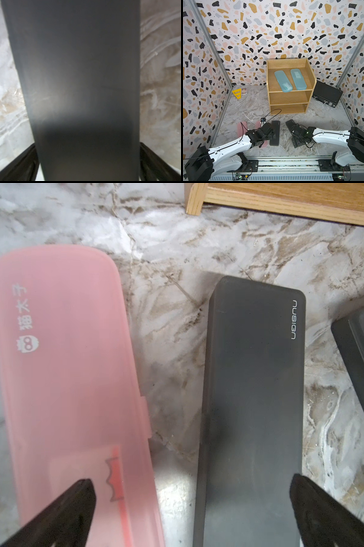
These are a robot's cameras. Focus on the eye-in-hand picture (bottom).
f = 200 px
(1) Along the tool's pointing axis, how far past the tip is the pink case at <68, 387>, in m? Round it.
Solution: 0.04
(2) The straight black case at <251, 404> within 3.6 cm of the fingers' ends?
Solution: no
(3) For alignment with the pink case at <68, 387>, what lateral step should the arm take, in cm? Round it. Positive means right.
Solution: -7
